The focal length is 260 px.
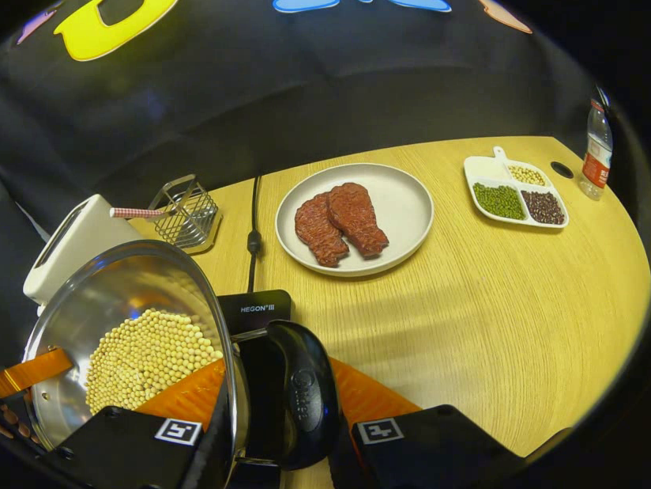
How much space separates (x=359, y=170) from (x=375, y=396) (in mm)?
363

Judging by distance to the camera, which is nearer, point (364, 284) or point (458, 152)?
point (364, 284)

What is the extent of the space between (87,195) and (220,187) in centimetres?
36.4

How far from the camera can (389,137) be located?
1.499 feet

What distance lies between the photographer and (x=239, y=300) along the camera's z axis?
0.768 ft

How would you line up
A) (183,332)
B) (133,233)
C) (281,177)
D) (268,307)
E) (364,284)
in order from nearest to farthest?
(183,332) → (268,307) → (364,284) → (133,233) → (281,177)

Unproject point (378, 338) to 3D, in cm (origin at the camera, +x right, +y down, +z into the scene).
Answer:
(5.5, 10.3, 23.2)

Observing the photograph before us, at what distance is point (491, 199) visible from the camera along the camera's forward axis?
299mm

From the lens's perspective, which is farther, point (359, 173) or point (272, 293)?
point (359, 173)

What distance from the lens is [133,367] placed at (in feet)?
0.497

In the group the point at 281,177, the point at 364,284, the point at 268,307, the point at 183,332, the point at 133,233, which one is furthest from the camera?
the point at 281,177

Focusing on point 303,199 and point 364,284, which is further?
point 303,199

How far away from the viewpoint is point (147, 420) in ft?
0.162

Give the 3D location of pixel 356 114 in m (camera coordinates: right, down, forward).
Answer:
(0.070, -0.274, 0.419)

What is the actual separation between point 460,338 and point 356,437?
0.636ft

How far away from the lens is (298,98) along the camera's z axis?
0.387m

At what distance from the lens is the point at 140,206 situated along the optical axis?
495 millimetres

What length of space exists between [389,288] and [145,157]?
0.541 meters

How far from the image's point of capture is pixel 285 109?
40.1 centimetres

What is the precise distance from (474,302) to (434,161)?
0.296m

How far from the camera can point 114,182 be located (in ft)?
1.411

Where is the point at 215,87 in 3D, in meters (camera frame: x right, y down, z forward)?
(-0.177, -0.321, 0.339)

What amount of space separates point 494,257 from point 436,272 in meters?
0.081
